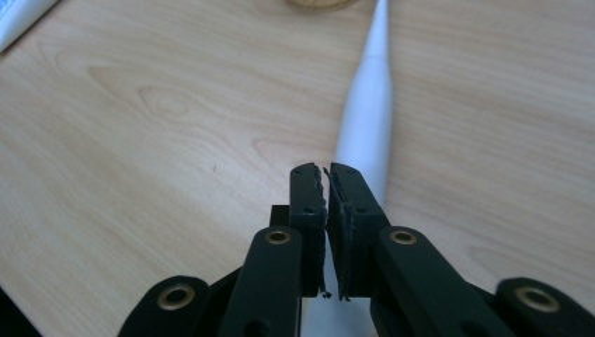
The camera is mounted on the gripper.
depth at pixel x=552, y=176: 13.6 cm
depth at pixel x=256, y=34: 21.3 cm
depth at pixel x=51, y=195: 18.1 cm
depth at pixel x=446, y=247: 13.1 cm
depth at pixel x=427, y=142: 15.5 cm
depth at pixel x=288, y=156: 16.5 cm
